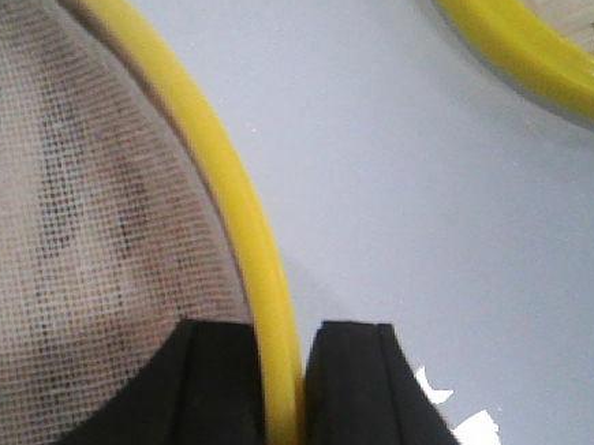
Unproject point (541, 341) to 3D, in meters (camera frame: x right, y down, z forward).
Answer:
(0.094, 0.046, 0.260)

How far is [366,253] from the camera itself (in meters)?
0.252

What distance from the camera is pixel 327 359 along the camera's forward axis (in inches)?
3.98

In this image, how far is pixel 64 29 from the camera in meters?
0.132

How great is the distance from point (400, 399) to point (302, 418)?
0.59 inches

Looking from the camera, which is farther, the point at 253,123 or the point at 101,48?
the point at 253,123

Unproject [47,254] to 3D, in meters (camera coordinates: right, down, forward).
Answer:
(-0.051, 0.007, 0.138)

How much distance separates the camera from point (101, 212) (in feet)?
0.451

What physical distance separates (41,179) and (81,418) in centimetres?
4.9

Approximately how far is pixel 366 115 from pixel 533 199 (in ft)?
0.250

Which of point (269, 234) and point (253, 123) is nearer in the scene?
point (269, 234)

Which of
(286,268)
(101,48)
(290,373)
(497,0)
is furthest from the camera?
(497,0)

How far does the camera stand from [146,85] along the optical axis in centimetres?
12.0

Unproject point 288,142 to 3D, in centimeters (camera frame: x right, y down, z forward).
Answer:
(-0.3, -3.0, 25.5)

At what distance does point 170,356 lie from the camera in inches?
3.90

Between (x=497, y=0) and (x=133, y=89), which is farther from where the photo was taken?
(x=497, y=0)

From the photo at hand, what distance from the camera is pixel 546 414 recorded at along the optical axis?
0.833ft

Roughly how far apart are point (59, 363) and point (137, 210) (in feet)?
0.112

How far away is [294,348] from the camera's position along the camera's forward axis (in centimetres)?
10.1

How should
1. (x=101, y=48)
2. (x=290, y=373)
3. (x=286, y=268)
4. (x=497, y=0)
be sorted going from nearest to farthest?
(x=290, y=373)
(x=101, y=48)
(x=286, y=268)
(x=497, y=0)

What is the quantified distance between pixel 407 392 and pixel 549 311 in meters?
0.189

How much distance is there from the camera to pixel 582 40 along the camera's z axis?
269 mm

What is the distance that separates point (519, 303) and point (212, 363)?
0.624 feet
